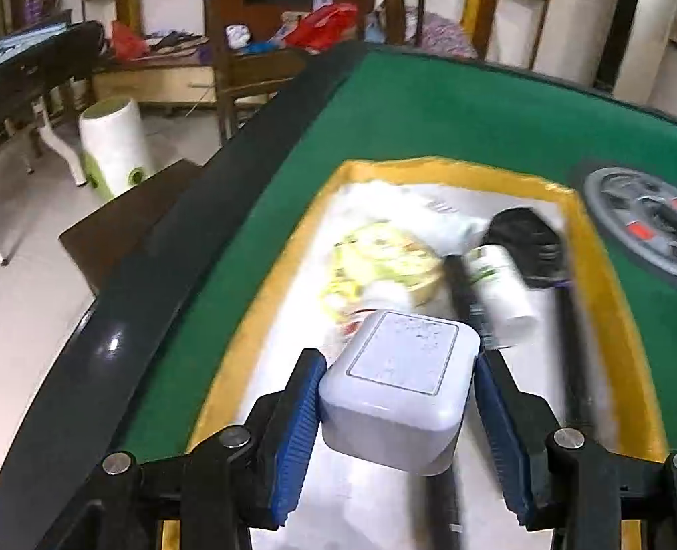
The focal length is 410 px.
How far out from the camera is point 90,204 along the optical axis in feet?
5.110

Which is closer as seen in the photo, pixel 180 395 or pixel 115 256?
pixel 180 395

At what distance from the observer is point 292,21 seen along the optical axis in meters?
2.004

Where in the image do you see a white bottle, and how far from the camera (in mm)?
(499, 285), 222 mm

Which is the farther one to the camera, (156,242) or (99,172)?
(99,172)

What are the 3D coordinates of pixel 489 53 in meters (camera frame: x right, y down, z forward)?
(0.813, -1.243, 1.942)

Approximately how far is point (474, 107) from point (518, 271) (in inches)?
13.10

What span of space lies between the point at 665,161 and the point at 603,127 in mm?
110

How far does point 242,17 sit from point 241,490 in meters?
2.594

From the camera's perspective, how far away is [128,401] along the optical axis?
19.5 centimetres

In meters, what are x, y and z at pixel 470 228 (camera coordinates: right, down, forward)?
(0.087, -0.031, 0.262)

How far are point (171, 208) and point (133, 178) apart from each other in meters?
1.498

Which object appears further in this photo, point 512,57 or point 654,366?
point 512,57

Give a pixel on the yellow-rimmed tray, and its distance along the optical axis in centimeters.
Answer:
(623, 325), 18.1 centimeters

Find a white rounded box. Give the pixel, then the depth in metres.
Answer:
[400, 395], 0.097 metres

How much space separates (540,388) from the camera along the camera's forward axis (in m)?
0.202

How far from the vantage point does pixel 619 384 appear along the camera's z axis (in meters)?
0.171

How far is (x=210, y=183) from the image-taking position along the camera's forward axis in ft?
1.107

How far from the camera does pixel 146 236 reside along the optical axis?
0.937ft

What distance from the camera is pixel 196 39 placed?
82.99 inches
